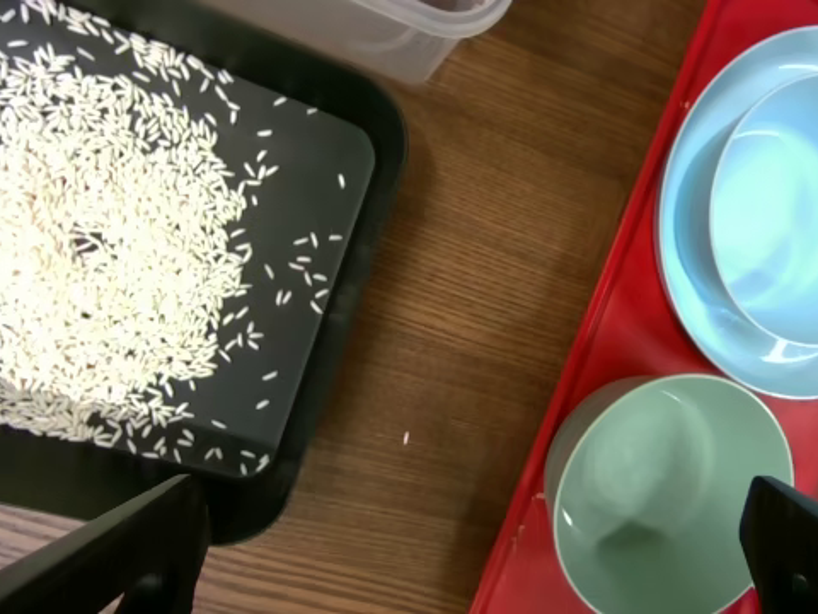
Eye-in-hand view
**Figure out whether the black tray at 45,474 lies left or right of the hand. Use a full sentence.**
For alignment with the black tray at 45,474, the direction of travel is left.

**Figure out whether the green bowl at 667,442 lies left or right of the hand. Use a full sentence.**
For alignment with the green bowl at 667,442, the direction of travel is right.

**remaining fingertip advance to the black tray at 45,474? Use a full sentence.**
Measured along the approach axis, the fingertips are short of the black tray at 45,474 by 3.5 in.

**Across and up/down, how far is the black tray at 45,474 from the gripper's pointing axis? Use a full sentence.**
Aligning the claw with the black tray at 45,474 in the end effector's frame takes 6.5 in left and 3.0 in down.

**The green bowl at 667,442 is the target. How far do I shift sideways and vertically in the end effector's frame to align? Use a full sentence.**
Aligning the claw with the green bowl at 667,442 in the gripper frame takes 3.9 in right and 4.6 in down.

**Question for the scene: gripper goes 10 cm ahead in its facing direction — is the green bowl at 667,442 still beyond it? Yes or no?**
Yes

